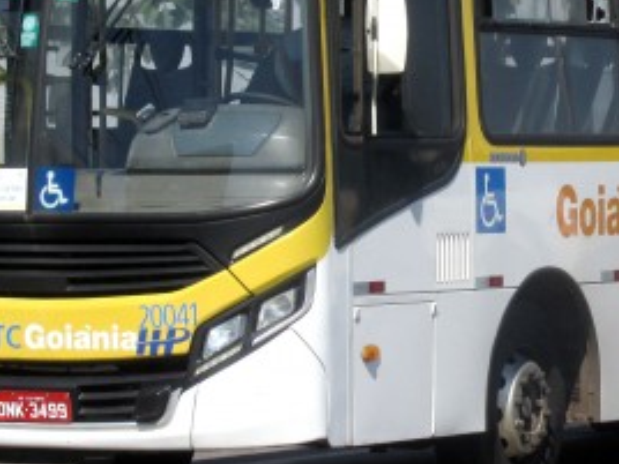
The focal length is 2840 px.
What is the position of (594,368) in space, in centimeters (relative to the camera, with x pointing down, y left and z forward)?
(69, -145, 1443)

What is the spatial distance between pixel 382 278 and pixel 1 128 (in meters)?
1.82

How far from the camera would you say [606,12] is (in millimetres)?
14583

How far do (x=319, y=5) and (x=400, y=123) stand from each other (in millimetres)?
822

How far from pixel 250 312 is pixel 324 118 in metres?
0.91

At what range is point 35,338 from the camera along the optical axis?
12.4 metres

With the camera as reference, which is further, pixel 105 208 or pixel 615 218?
pixel 615 218

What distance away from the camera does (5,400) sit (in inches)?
491

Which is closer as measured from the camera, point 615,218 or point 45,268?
point 45,268

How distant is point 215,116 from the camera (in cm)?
1236

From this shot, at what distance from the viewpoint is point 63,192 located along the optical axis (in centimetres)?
1240

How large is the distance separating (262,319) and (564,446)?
5711 millimetres

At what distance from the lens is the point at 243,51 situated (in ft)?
40.9

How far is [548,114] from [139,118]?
101 inches

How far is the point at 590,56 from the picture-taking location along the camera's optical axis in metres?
14.4

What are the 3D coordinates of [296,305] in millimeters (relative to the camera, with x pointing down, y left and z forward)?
(319, 54, 12325)

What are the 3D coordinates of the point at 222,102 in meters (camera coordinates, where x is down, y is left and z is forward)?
(-0.56, 0.38, 12.40)

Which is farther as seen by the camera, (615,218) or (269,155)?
(615,218)

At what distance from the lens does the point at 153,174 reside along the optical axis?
40.5 feet

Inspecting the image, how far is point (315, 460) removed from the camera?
1652 cm

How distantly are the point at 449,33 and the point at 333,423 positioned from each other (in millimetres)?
2157
